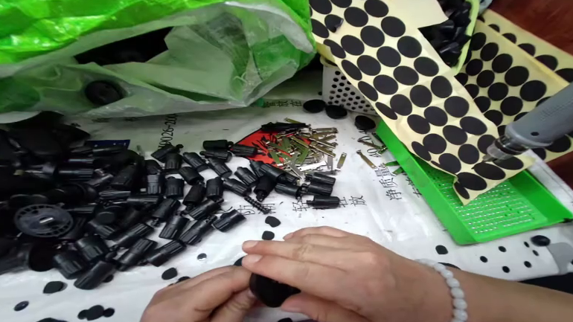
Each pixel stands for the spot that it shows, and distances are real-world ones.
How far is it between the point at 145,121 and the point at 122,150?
7.6 cm

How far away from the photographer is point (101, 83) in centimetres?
31.5

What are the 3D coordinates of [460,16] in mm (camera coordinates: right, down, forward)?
(259, -284, 334)

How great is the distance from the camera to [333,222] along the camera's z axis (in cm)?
25.7

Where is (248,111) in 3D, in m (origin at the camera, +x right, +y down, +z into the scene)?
(-0.059, -0.107, 0.400)

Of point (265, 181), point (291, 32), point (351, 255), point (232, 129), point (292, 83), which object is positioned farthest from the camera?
point (292, 83)

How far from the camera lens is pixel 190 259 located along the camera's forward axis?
0.232 m

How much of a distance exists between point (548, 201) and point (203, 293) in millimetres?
402

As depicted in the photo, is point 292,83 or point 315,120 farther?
point 292,83

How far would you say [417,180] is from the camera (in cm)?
28.4

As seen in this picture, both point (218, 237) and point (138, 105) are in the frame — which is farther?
point (138, 105)

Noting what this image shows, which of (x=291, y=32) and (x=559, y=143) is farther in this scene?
(x=559, y=143)

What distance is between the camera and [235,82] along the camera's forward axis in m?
0.304

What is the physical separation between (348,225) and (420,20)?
0.368m

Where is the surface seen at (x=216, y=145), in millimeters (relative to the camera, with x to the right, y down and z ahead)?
(-91, -26, 328)

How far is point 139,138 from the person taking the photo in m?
0.351

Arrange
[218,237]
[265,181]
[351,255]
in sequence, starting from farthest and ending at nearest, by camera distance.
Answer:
1. [265,181]
2. [218,237]
3. [351,255]

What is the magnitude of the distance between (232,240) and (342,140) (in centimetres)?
23.8

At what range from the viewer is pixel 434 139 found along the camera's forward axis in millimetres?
297

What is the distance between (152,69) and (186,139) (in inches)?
4.62

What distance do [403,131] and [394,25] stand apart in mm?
192

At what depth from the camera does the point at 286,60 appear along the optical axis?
0.869 feet

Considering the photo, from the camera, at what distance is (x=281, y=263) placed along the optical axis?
0.459 ft
